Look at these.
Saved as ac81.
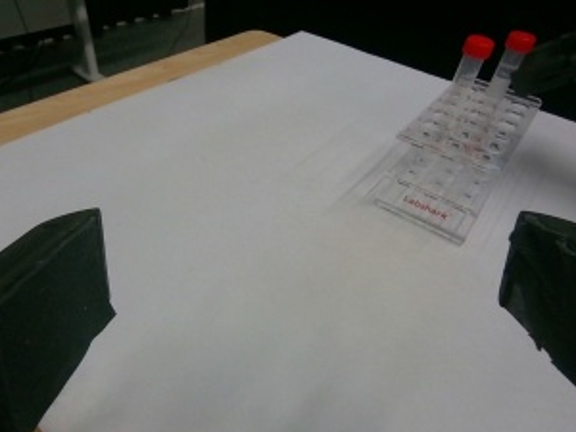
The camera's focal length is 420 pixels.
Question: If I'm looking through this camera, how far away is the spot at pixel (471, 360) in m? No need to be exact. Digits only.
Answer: 0.27

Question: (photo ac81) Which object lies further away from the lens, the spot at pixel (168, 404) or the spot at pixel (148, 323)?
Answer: spot at pixel (148, 323)

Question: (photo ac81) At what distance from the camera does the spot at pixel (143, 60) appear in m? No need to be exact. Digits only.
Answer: 1.98

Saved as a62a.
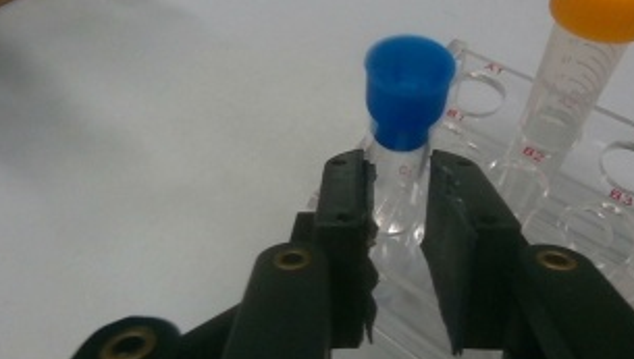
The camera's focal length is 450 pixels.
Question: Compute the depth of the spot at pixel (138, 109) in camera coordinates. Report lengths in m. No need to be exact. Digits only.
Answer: 0.24

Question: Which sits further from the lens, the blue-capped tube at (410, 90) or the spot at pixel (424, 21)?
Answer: spot at pixel (424, 21)

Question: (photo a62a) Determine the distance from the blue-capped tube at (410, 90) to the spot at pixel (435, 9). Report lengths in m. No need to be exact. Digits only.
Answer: 0.23

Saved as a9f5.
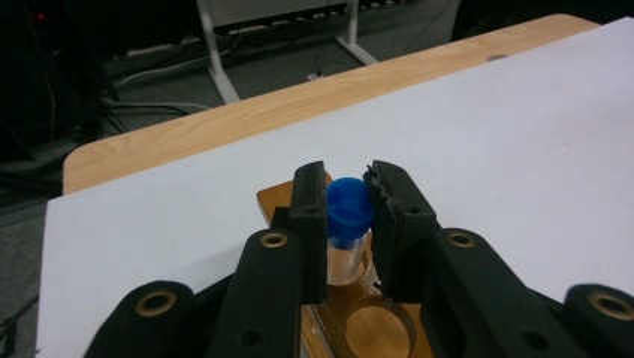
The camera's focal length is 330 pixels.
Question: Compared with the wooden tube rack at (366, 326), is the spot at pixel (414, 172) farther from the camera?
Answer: Yes.

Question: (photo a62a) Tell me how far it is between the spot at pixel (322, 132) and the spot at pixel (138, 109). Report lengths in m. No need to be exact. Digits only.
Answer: 0.10

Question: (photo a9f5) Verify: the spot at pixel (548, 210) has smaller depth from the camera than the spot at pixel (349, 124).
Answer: Yes.

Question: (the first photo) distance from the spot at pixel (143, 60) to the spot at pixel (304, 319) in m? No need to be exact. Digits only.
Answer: 2.03

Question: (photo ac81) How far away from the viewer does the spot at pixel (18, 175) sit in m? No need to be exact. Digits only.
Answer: 0.35

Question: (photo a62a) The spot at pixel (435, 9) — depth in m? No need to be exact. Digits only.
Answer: 0.26

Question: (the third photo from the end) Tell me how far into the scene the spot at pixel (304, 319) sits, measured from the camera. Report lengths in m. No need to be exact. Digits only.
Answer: 0.28

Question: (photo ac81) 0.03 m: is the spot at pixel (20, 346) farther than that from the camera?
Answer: Yes.

